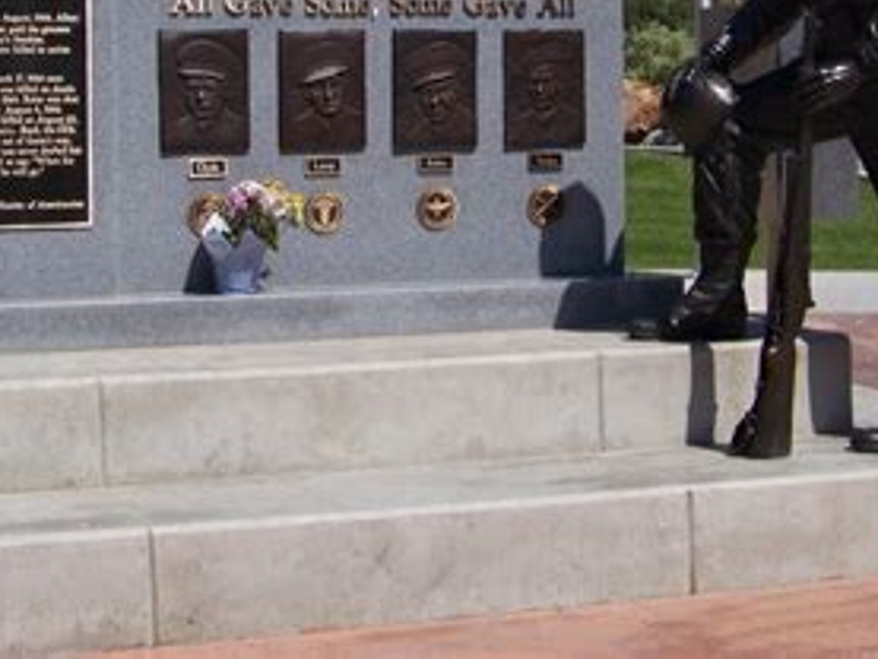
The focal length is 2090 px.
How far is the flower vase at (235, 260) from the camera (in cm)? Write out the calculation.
Edges: (205, 251), (268, 251)
Actual span ≈ 27.2 cm
Apparent span = 268 - 205 = 63 px
Distance = focal length × actual span / apparent span = 2090 × 27.2 / 63 = 902.3 cm
